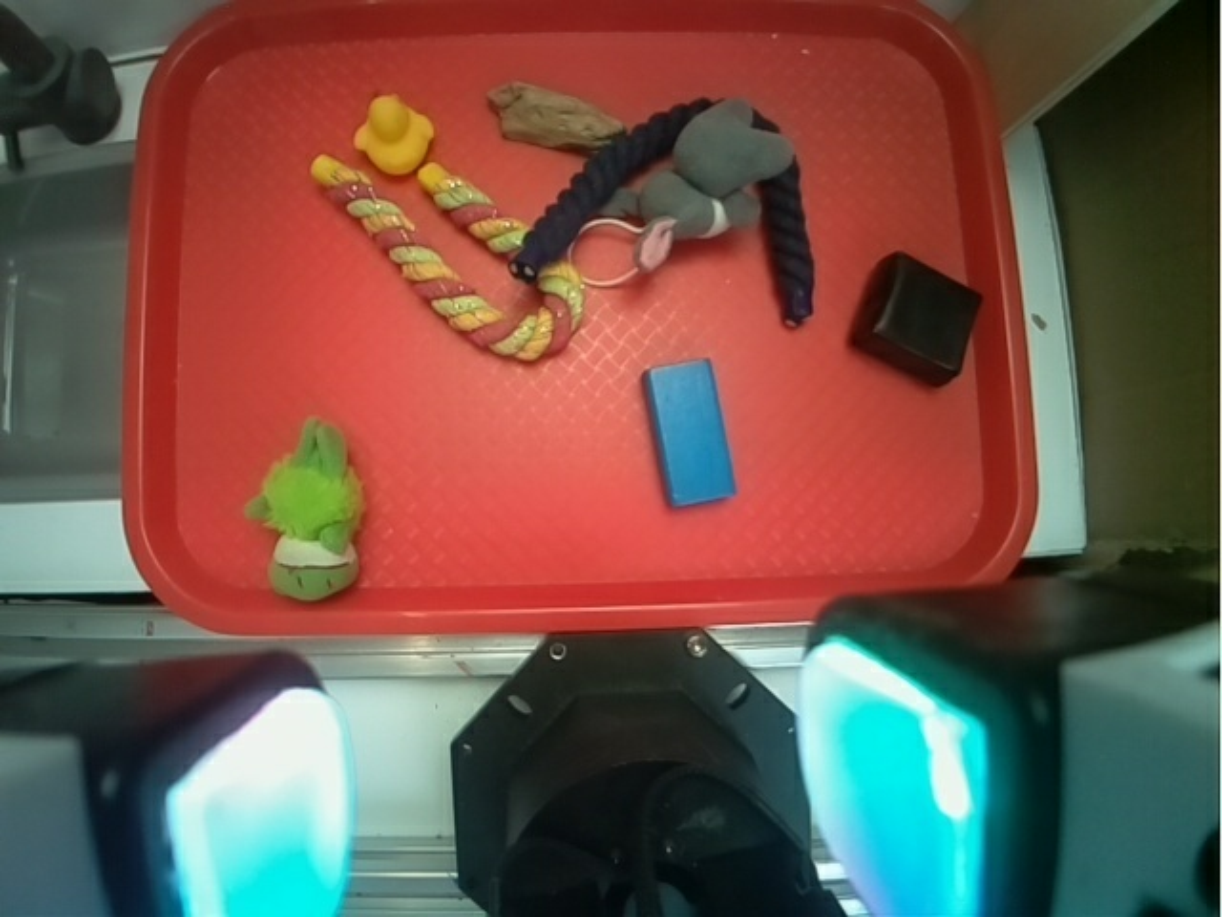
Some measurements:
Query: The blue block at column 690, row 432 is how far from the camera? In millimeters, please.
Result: 280
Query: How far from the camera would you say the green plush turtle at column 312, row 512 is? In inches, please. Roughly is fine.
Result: 10
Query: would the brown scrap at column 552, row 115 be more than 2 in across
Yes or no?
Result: No.
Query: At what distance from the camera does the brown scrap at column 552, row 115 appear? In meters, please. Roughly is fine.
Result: 0.28
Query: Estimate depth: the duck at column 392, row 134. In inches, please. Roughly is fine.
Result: 11
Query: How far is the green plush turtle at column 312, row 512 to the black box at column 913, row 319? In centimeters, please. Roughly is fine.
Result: 28
